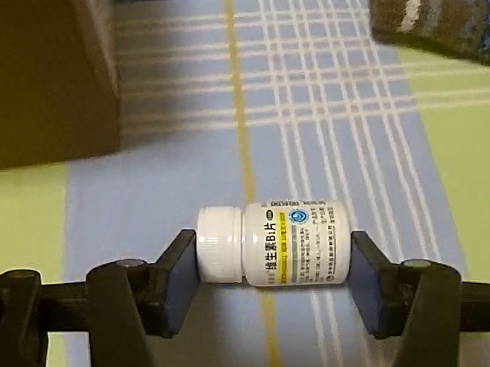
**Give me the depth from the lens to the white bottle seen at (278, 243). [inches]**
about 5.5 inches

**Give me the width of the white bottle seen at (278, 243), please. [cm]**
about 2.6 centimeters

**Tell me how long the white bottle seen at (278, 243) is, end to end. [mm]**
about 44 millimeters

